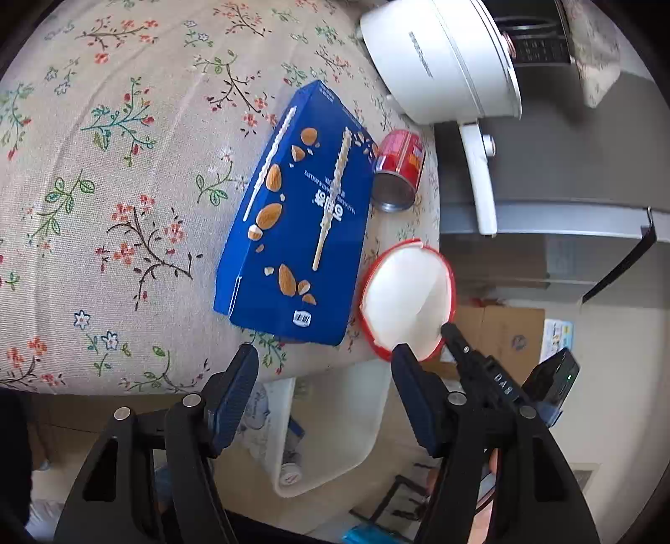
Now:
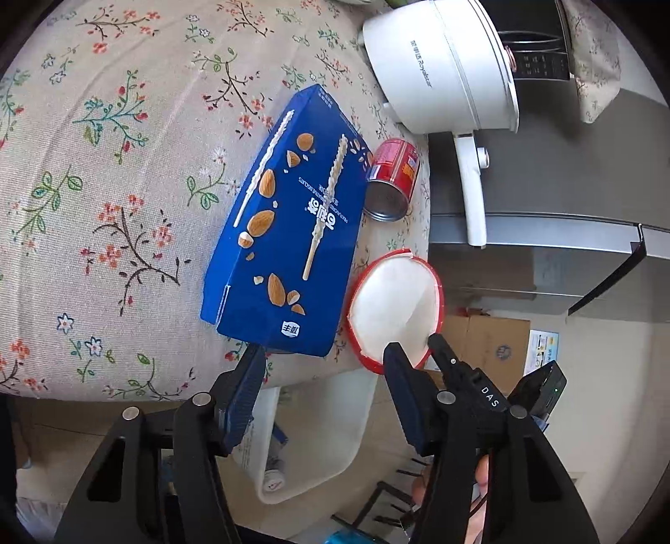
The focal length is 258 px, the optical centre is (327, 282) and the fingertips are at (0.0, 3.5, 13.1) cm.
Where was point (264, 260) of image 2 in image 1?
[274, 252]
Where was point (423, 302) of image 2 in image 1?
[435, 292]
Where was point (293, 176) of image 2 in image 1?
[299, 170]
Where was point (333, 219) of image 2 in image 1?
[341, 210]
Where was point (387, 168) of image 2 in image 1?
[392, 158]
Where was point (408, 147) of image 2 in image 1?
[413, 137]
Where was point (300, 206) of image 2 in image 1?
[307, 198]
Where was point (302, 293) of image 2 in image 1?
[313, 282]
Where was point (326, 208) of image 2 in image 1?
[333, 199]
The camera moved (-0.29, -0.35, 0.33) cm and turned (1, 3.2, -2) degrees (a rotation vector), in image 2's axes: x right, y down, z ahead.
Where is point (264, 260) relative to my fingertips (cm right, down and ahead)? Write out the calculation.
In image 1: (274, 252)
Lens distortion: small
With the camera's turn undone = (274, 252) rotated by (-1, -3.2, 2) degrees = (260, 254)
Disparity in y = 254 − 260 = -6 px, too small to triangulate
Depth by eye ≈ 12.7 cm
Right of the camera = (x − centre x) × depth ÷ focal length = (264 − 327) × 12.7 ÷ 258 = -3.1 cm
Down from the camera = (y − centre y) × depth ÷ focal length = (260 − 282) × 12.7 ÷ 258 = -1.1 cm
Offset = (right, down, depth) − fingertips = (-3.1, -1.1, 12.7) − (0.0, 3.5, 13.1) = (-3.1, -4.6, -0.4) cm
Would closing now pinch that exact spot? no
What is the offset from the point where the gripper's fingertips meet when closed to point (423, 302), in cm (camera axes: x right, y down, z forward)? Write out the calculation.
In image 1: (435, 292)
Lens distortion: small
With the camera's turn undone = (435, 292) rotated by (-1, -3.2, 2) degrees = (418, 300)
Disparity in x = 418 − 423 = -5 px, too small to triangulate
Depth by eye ≈ 24.9 cm
Right of the camera ≈ 9.8 cm
Down from the camera ≈ 2.0 cm
Offset = (right, down, depth) − fingertips = (9.8, 2.0, 24.9) − (0.0, 3.5, 13.1) = (9.8, -1.5, 11.8) cm
Would closing now pinch that exact spot? no
